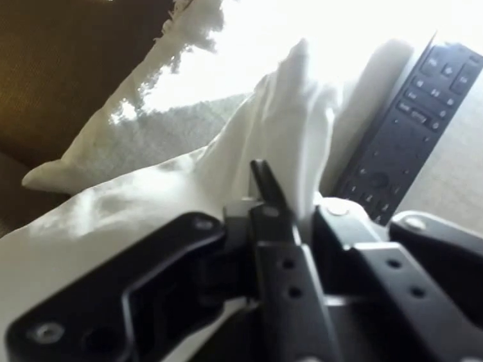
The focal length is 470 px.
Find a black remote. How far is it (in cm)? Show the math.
Pixel: (431, 89)
Endpoints: (381, 110), (435, 143)
Apparent span = sqrt((435 - 381)**2 + (143 - 110)**2) = 63 px
Actual span ~ 4.4 cm
Distance from the camera = focal length * actual span / apparent span = 470 * 4.4 / 63 = 32.8 cm
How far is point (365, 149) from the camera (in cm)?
32.2
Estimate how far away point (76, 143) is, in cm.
40.7
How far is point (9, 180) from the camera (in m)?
0.526
